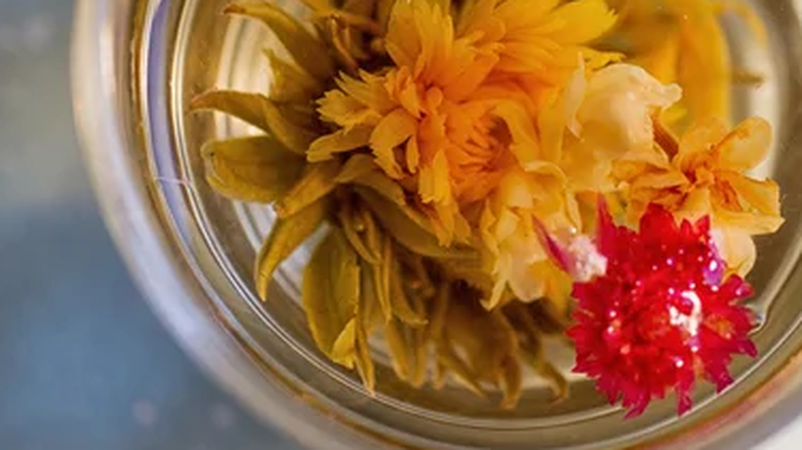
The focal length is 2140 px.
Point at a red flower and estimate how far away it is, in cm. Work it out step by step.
Location: (660, 312)
Opposite edges: (640, 412), (668, 214)
Size in pixels = √((668 - 640)² + (412 - 214)²) = 200 px
Physical size ≈ 1.9 cm
Distance = focal length × physical size / size in pixels = 2140 × 1.9 / 200 = 20.3 cm
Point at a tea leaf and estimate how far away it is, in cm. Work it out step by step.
Location: (333, 299)
Opposite edges: (329, 235), (338, 363)
Size in pixels = √((338 - 329)² + (363 - 235)²) = 128 px
Physical size ≈ 1.3 cm
Distance = focal length × physical size / size in pixels = 2140 × 1.3 / 128 = 21.7 cm
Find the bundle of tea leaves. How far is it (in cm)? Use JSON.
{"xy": [491, 137], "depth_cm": 21.0}
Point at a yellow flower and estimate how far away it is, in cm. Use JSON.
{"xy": [461, 88], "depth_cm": 20.8}
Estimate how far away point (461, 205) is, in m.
0.211
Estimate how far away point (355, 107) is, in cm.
20.8
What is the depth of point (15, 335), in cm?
22.8
